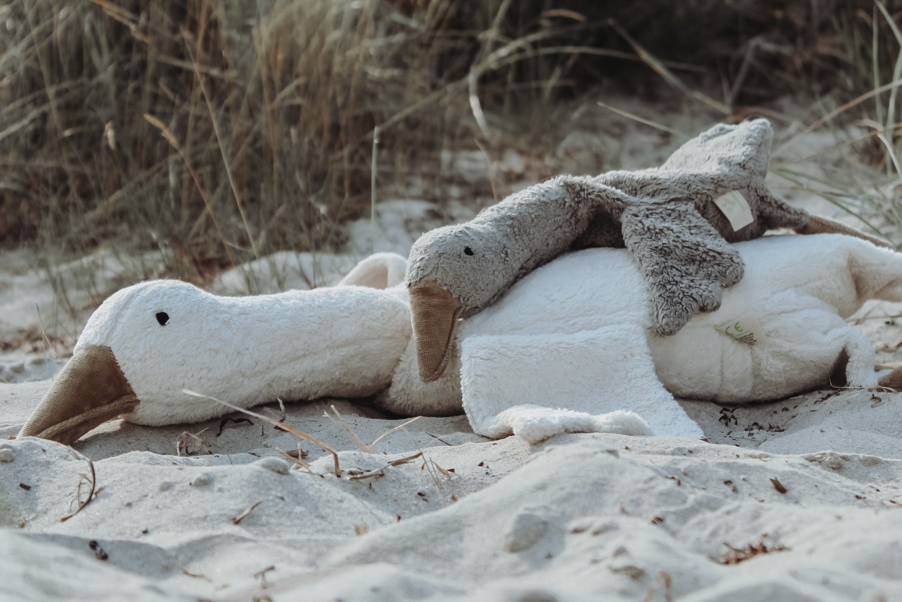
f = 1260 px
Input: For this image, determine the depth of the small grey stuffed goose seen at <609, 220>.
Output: 0.879 m
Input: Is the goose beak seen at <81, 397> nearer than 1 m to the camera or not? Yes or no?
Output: Yes
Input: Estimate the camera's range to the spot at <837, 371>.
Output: 0.853 m
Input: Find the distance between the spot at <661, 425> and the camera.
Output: 0.763 m
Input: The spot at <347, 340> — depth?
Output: 0.836 m
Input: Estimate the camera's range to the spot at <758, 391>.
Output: 0.849 m
